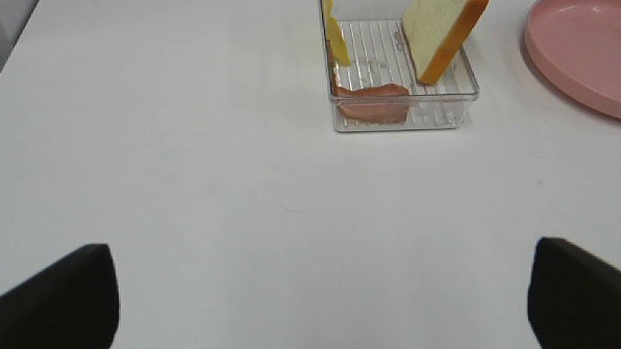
Query: What lateral and vertical jog brings the TCP onto the line toward the upright bread slice at [450, 4]?
Result: right 124 millimeters, then up 21 millimeters
Query: Distance between end-effector fingertips and the bacon strip at [373, 107]?
Result: about 354 millimeters
Query: Along the tool's pointing axis, how far past the tip is the yellow cheese slice at [333, 25]?
Result: about 430 millimeters
Query: How much approach distance remains between the fingertips and the upright bread slice at [450, 4]?
Result: about 390 millimeters
Query: Do I correct left or right to get aligned with the yellow cheese slice at [333, 25]?
Result: right
